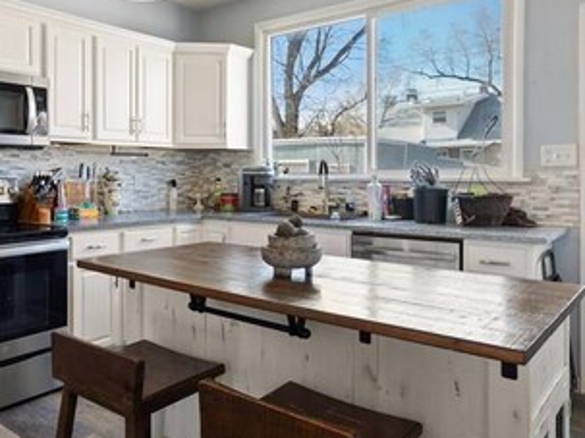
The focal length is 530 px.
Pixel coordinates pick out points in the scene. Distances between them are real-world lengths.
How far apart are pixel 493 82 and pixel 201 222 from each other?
6.92 ft

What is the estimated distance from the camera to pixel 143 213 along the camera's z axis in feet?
13.0

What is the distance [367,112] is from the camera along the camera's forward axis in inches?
152

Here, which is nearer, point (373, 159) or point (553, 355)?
point (553, 355)

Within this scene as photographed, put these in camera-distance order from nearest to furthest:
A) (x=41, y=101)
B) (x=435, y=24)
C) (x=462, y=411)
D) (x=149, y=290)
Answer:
1. (x=462, y=411)
2. (x=149, y=290)
3. (x=41, y=101)
4. (x=435, y=24)

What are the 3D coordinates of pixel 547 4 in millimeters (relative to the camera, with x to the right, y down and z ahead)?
(1425, -1233, 3168)

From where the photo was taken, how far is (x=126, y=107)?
3.57 metres

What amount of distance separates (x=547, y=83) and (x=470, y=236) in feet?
3.56

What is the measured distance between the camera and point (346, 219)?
3.61m

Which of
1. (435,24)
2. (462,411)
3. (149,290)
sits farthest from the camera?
(435,24)

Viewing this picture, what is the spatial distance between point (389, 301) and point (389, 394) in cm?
26

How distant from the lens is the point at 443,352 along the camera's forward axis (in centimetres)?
143

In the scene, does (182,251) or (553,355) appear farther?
(182,251)

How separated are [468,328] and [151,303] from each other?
1179mm

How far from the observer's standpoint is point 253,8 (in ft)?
14.1

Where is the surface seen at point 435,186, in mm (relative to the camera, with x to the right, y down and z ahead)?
(844, -212, 3374)

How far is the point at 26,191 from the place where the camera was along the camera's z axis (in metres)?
3.07

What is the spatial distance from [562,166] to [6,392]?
3.23 meters

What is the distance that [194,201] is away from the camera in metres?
4.45

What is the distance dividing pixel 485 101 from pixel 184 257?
2325mm

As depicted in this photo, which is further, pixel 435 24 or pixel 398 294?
pixel 435 24

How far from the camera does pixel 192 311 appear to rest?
6.14 feet

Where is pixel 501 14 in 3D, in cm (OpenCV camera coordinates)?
(124, -125, 333)
